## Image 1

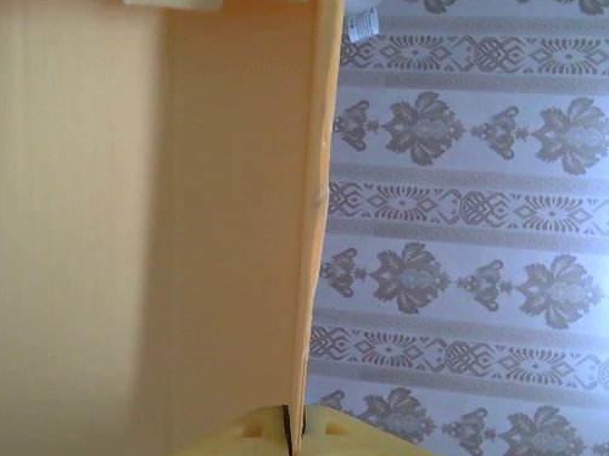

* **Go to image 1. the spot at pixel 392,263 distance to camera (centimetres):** 45.9
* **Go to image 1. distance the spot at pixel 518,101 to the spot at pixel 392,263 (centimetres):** 18.7
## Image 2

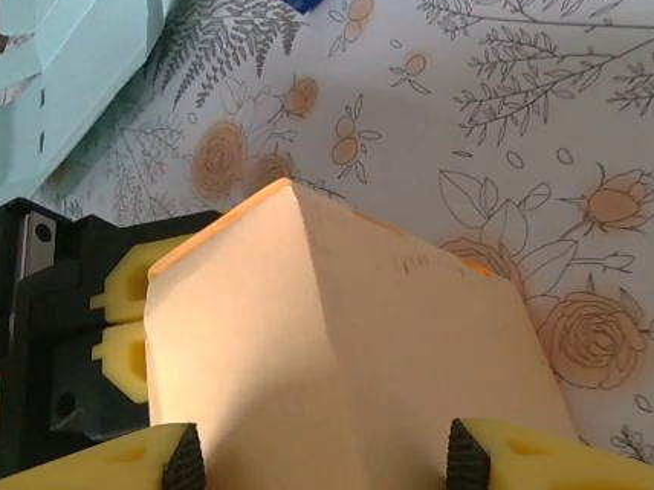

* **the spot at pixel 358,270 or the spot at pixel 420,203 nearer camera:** spot at pixel 358,270
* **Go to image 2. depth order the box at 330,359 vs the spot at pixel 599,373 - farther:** spot at pixel 599,373
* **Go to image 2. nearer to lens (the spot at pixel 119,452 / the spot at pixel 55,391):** spot at pixel 119,452
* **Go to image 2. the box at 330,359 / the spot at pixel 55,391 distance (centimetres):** 8.9
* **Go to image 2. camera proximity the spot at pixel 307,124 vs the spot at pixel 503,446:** spot at pixel 503,446
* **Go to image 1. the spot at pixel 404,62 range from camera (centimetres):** 45.7
